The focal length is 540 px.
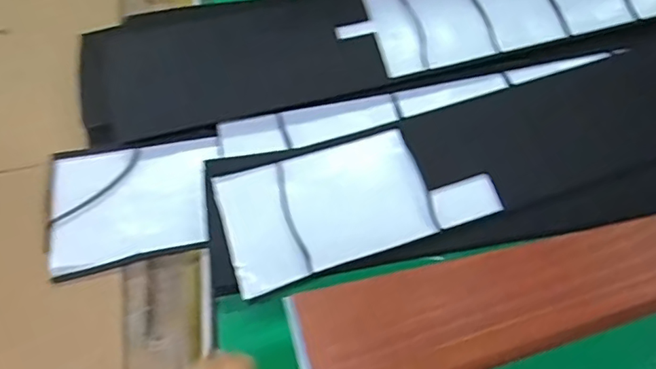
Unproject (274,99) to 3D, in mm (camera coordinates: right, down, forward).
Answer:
(-44, -72, 453)

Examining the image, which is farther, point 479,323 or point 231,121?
point 231,121

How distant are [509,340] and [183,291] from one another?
0.766ft

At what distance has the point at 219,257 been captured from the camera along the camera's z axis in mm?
399

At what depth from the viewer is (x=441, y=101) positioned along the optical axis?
1.483ft

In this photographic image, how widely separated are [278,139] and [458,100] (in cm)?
15.6

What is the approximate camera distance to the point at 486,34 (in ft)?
1.490

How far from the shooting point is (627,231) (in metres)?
0.344

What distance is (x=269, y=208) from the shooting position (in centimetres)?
40.7

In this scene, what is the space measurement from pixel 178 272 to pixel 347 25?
24.4cm

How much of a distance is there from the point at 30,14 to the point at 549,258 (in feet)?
1.652

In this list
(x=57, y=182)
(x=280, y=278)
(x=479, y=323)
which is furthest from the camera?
(x=57, y=182)

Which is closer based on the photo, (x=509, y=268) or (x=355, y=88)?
(x=509, y=268)

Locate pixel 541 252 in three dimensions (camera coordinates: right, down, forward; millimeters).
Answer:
(137, 43, 341)

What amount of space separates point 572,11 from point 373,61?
0.609 ft

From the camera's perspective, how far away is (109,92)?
1.449 ft

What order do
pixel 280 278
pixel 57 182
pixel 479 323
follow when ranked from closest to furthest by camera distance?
pixel 479 323 < pixel 280 278 < pixel 57 182

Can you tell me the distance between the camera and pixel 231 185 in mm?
415

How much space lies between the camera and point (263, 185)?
41.3cm

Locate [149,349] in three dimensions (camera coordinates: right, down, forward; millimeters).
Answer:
(-125, 116, 403)

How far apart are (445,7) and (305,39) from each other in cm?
12.8

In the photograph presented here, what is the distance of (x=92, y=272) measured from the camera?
1.380 ft

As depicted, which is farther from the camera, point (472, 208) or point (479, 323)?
point (472, 208)
